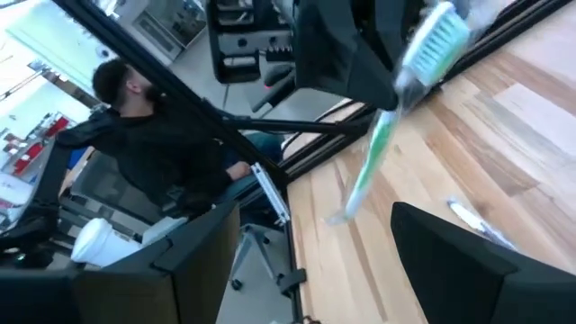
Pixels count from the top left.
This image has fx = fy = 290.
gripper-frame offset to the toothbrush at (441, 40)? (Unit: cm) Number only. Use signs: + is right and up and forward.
5.3, 6.1, 3.6

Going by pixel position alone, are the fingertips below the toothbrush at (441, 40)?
yes

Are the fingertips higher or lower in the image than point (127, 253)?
higher

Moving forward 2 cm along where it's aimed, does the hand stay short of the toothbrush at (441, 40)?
yes

